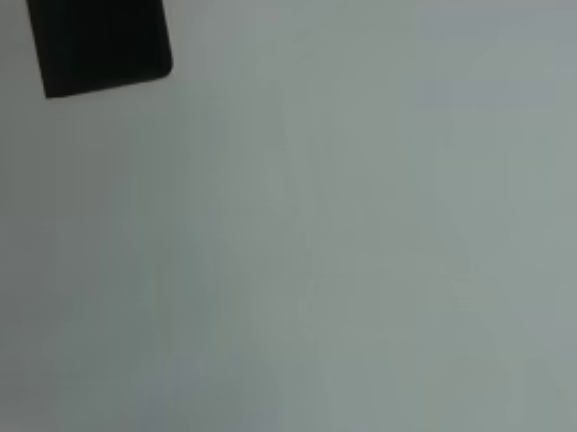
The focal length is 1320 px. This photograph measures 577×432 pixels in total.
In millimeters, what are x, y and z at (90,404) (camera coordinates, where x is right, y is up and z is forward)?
(-41, -39, 267)

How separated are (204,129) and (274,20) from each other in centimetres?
2.8

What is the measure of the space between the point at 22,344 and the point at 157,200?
0.135ft

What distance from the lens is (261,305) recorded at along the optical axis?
268 millimetres

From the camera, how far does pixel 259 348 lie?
265 mm

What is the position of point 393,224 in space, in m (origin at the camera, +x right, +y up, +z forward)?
(0.021, -0.002, 0.269)

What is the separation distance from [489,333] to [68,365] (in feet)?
0.282

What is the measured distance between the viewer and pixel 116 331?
27.2cm

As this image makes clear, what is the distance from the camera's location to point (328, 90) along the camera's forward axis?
28.2 centimetres

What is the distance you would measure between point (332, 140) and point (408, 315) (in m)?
0.042

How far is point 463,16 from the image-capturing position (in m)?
0.282

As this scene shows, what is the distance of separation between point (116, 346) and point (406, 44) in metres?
0.088

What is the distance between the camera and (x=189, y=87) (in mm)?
288

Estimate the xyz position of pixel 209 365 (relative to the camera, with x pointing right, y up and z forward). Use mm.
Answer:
(-16, -30, 265)

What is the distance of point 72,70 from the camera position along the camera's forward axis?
15.0 centimetres

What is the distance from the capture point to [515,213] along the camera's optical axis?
26.5cm

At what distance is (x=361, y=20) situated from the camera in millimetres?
286

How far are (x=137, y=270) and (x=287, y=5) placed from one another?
0.066 meters
